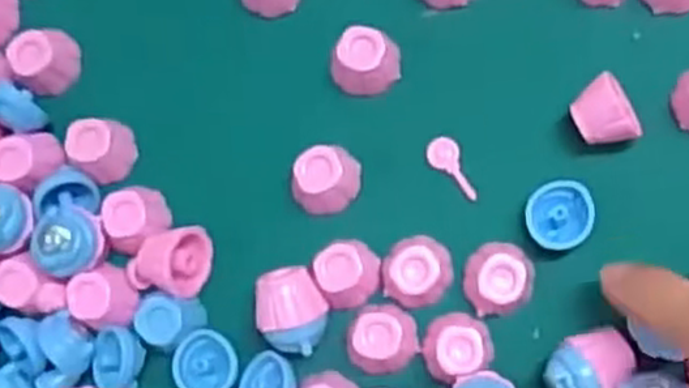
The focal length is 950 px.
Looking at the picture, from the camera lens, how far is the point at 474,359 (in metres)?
0.26

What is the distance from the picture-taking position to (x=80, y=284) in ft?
0.91

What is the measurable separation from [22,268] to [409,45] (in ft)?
0.43

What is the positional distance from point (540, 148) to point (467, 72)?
1.26 inches

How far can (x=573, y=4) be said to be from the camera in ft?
0.93

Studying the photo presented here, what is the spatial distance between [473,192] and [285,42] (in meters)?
0.07

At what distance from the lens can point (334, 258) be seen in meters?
0.27

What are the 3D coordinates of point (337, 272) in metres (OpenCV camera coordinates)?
(-0.002, 0.022, 0.268)

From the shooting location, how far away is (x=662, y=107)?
0.28 metres

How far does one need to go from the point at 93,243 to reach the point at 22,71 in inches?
2.30

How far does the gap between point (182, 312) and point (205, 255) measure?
0.02m

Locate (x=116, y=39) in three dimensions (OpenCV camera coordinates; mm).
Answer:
(-71, -48, 307)

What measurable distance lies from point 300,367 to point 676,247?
116mm

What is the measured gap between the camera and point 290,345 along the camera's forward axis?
0.27 meters

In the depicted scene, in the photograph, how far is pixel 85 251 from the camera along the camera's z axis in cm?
27.5

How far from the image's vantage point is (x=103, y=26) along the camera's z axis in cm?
30.8

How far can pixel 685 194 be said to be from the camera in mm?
273

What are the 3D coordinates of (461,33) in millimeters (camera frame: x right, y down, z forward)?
(36, -48, 288)
